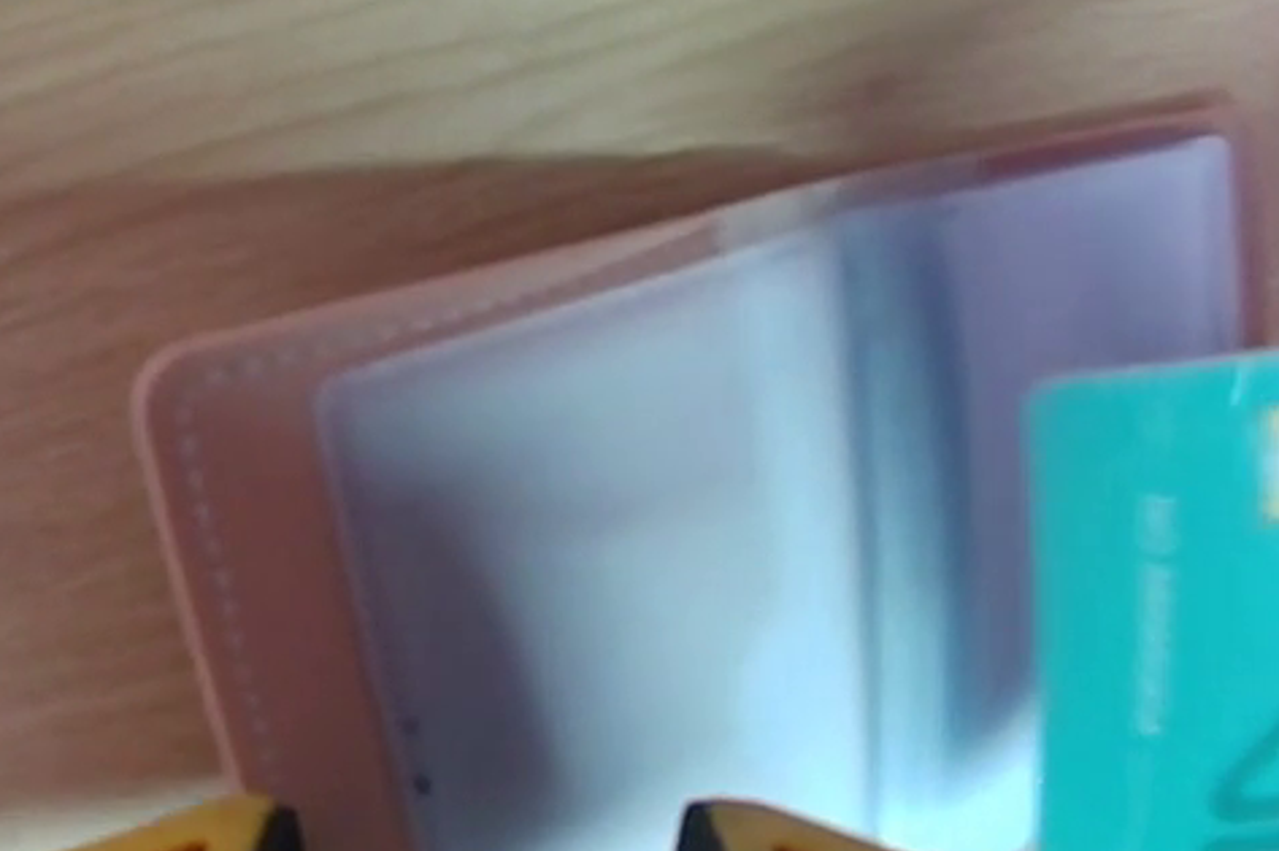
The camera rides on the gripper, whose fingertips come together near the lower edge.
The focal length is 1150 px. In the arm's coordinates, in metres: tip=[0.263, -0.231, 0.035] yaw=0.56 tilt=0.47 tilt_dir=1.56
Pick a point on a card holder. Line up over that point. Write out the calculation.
Card holder: pixel (571, 541)
Where the gripper would land: (434, 739)
Gap right in the image ~ 0.016 m
Gap up in the image ~ 0.021 m
Image right, in the arm's axes = (cos(yaw), sin(yaw)) = (cos(0.56), sin(0.56)) = (0.847, 0.531)
Image up, in the arm's axes = (-sin(yaw), cos(yaw)) = (-0.531, 0.847)
Move = gap right * image right + gap up * image up = 0.016 * (0.847, 0.531) + 0.021 * (-0.531, 0.847) = (0.002, 0.026) m
New position = tip + move = (0.263, -0.231) + (0.002, 0.026) = (0.265, -0.205) m
Distance to move = sqrt(0.002**2 + 0.026**2) = 0.026 m
Lined up to begin with (within 0.02 m)? 0.026 >= 0.02, so no
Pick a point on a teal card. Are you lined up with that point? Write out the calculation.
Teal card: pixel (1277, 536)
Where the gripper would land: (434, 739)
Gap right in the image ~ 0.073 m
Gap up in the image ~ 0.025 m
Image right, in the arm's axes = (cos(yaw), sin(yaw)) = (cos(0.56), sin(0.56)) = (0.847, 0.531)
Image up, in the arm's axes = (-sin(yaw), cos(yaw)) = (-0.531, 0.847)
Move = gap right * image right + gap up * image up = 0.073 * (0.847, 0.531) + 0.025 * (-0.531, 0.847) = (0.049, 0.060) m
New position = tip + move = (0.263, -0.231) + (0.049, 0.060) = (0.312, -0.171) m
Distance to move = sqrt(0.049**2 + 0.060**2) = 0.077 m
Lined up (within 0.02 m)? 0.077 >= 0.02, so no
